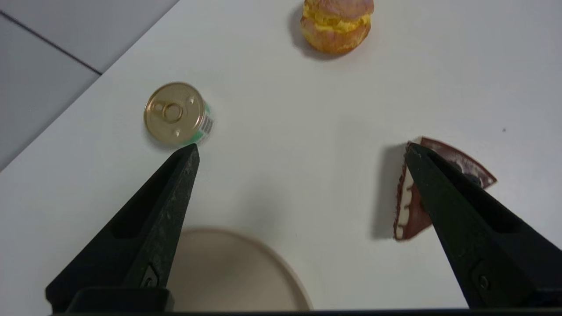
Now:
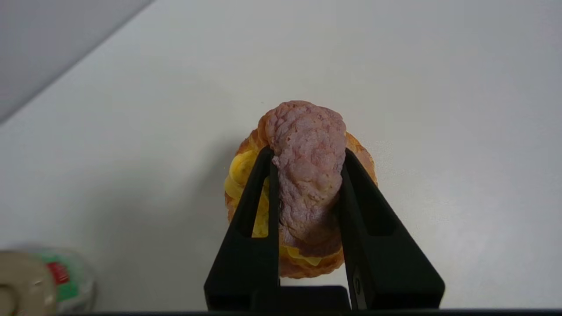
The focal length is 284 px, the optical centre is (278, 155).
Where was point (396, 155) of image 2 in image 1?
[405, 32]
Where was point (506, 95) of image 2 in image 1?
out of view
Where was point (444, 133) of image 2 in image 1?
[438, 16]
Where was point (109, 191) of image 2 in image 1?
[219, 66]
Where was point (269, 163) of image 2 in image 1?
out of view
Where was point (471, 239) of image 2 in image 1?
[455, 81]
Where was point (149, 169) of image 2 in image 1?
[242, 51]
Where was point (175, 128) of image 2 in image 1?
[258, 26]
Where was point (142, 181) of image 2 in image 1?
[239, 59]
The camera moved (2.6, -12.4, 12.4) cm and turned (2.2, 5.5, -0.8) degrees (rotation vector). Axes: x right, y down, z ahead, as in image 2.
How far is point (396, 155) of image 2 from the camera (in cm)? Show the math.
Same point in image 1: (405, 32)
Lens distortion: small
Corrected for the turn = (405, 32) rotated by (-2.2, -5.5, 0.8) degrees = (373, 50)
Disparity in y = 50 - 155 = -105 px
Pixels from centre = 50 - 155 = -105 px
Depth = (focal length * move down - pixels from centre * move ahead) / disparity = (284 * (-12.4) - (-105) * 12.4) / (-105) = (-3521.6 - (-1302)) / (-105) = -2219.6 / (-105) = 21.1 cm
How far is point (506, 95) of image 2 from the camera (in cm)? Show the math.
Same point in image 1: out of view, so can't triangulate
Estimated depth: about 21.5 cm
